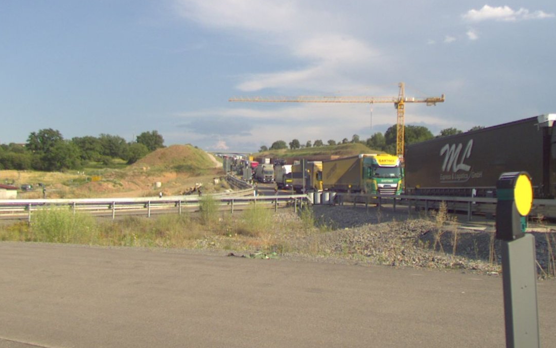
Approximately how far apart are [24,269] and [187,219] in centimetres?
1791

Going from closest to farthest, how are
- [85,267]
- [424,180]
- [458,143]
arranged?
[85,267]
[458,143]
[424,180]

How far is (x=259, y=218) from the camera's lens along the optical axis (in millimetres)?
22972

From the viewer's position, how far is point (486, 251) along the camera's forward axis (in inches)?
491

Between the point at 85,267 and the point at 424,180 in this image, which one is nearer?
the point at 85,267

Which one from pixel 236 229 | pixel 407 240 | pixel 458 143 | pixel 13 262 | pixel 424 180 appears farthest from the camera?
pixel 424 180

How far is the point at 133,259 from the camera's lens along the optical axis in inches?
382

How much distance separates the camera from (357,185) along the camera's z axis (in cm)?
4381

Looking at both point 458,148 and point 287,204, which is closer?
point 458,148

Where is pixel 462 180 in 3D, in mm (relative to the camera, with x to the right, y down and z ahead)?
(9263, 353, 25950)

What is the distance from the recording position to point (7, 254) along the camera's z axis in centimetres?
1062

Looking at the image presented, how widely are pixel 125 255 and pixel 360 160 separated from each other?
112 ft

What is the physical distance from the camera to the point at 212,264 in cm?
890

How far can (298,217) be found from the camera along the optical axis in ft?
107

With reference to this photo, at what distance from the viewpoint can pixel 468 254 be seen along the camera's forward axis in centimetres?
1297

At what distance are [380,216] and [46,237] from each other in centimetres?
1514

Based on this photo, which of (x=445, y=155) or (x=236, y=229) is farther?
(x=445, y=155)

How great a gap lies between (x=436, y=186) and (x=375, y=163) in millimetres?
11660

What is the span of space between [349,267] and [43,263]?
556cm

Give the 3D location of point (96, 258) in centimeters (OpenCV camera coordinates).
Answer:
(-359, 162, 993)

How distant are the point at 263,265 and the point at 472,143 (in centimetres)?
1933

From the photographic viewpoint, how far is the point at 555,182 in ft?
64.2

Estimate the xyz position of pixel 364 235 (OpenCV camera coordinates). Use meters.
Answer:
(3.31, 2.31, 19.76)
